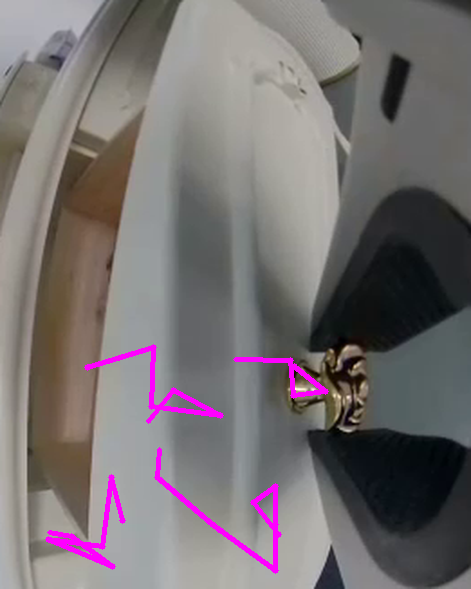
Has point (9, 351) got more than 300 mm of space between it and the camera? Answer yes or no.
No
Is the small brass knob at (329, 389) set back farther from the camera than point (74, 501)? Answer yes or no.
No
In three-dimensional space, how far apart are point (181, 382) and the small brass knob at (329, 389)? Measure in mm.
53 mm
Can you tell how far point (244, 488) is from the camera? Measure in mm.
71 mm
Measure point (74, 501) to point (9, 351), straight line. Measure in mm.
113 mm
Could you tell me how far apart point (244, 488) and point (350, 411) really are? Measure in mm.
46 mm
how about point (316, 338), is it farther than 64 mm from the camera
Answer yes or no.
Yes
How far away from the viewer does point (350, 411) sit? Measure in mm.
88 mm
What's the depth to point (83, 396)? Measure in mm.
247 mm
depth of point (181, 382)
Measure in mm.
66 mm
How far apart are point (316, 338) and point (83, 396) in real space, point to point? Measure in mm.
256 mm
